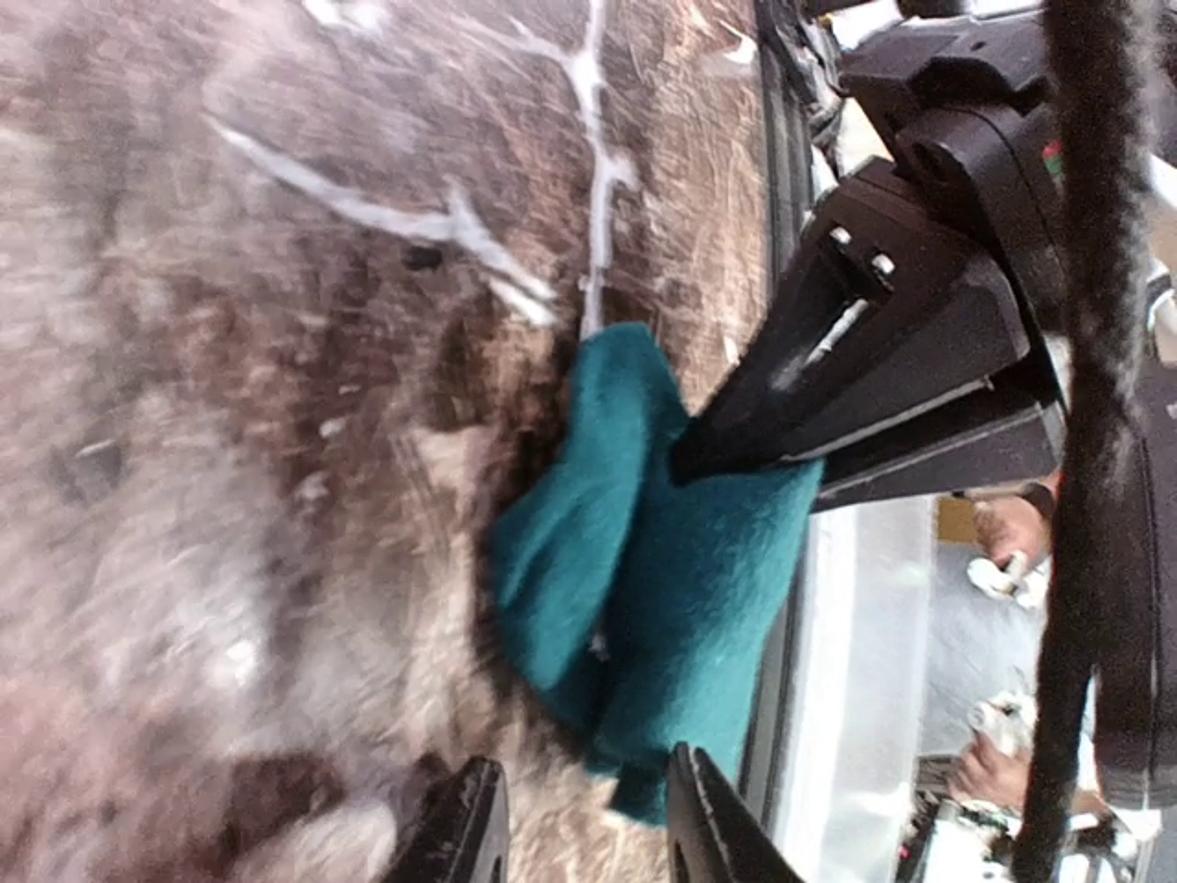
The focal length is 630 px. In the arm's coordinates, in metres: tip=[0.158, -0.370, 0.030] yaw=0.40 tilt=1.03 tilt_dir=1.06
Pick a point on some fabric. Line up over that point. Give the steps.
Fabric: at (639, 565)
Where the gripper would land: (498, 749)
Error right in the image ≈ 0.024 m
Error up in the image ≈ 0.032 m
Image right, in the arm's axes = (cos(yaw), sin(yaw)) = (cos(0.40), sin(0.40)) = (0.921, 0.389)
Image up, in the arm's axes = (-sin(yaw), cos(yaw)) = (-0.389, 0.921)
Move = error right * image right + error up * image up = 0.024 * (0.921, 0.389) + 0.032 * (-0.389, 0.921) = (0.010, 0.039) m
Target = tip + move = (0.158, -0.370) + (0.010, 0.039) = (0.168, -0.331) m
Distance to move = sqrt(0.010^2 + 0.039^2) = 0.040 m
Lined up before the move (within 0.02 m)? 0.040 >= 0.02, so no
